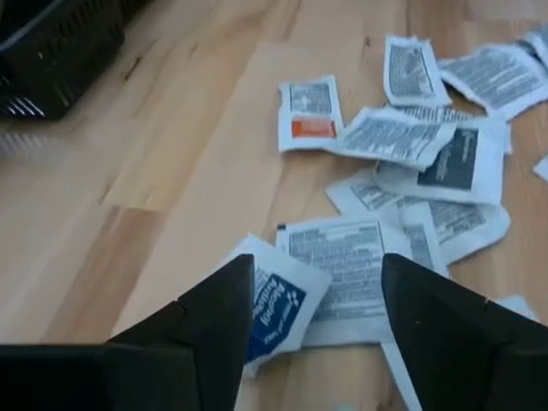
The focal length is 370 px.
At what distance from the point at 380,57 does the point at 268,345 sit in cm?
18.0

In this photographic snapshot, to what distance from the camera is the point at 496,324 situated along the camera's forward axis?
0.063 m

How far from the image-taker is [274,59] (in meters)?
0.234

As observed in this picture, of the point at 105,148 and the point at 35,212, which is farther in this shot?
the point at 105,148

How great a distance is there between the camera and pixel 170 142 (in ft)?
0.648

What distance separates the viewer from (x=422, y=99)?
18.6 centimetres

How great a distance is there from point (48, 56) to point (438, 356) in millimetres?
224

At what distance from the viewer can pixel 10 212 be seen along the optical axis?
18.1cm

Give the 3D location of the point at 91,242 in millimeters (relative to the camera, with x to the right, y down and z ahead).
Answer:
(-79, 16, 162)

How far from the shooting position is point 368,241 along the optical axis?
0.444 ft

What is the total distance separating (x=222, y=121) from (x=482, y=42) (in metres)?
0.162

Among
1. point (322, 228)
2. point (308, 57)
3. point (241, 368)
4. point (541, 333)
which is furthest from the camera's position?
point (308, 57)

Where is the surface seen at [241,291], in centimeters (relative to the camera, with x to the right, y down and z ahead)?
(-0.8, 2.0, 8.7)

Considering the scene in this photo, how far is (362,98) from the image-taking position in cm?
19.8

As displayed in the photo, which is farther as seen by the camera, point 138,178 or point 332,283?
point 138,178

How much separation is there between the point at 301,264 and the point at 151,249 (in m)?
0.064

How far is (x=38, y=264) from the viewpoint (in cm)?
15.8

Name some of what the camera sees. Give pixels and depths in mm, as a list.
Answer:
- blue-printed packet (275, 307): 127 mm
- white packet (347, 268): 131 mm
